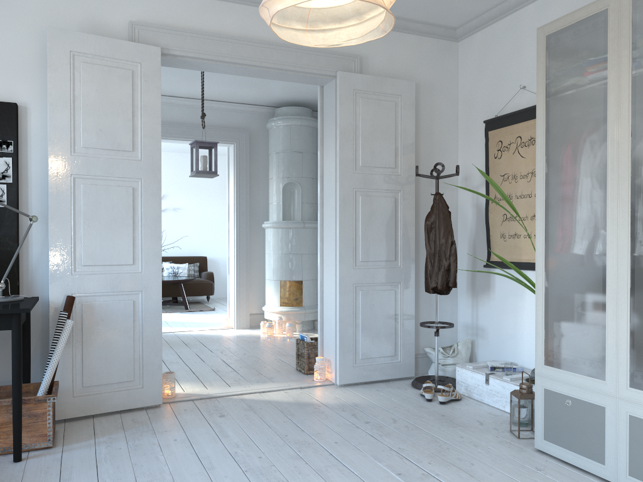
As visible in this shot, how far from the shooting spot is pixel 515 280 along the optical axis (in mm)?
3337

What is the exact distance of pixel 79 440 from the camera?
9.96ft

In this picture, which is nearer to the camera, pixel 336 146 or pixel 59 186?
pixel 59 186

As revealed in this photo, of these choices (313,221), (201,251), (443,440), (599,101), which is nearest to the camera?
(443,440)

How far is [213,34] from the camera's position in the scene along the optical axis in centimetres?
378

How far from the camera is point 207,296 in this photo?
9.99 m

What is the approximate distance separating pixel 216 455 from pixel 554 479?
1.61 meters

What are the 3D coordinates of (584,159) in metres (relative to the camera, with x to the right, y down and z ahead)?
(2.37, -0.83, 5.02)

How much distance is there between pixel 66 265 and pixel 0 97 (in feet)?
3.54

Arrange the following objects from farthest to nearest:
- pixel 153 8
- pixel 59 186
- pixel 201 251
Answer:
pixel 201 251, pixel 153 8, pixel 59 186

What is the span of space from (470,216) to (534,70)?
1193 mm

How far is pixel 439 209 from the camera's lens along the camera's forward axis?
407 centimetres

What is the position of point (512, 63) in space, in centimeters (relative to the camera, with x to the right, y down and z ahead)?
(139, -137, 406)

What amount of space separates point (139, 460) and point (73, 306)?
1097 millimetres

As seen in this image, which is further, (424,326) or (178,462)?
(424,326)

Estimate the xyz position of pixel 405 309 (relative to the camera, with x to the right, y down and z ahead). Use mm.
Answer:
(662, 454, 4365)

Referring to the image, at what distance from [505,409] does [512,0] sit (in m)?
2.81

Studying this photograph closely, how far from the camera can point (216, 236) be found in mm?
10905

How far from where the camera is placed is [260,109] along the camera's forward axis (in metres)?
7.02

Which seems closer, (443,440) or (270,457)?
(270,457)

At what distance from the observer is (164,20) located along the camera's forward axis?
3691mm

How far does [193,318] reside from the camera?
7986 mm

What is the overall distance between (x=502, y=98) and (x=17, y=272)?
351 cm
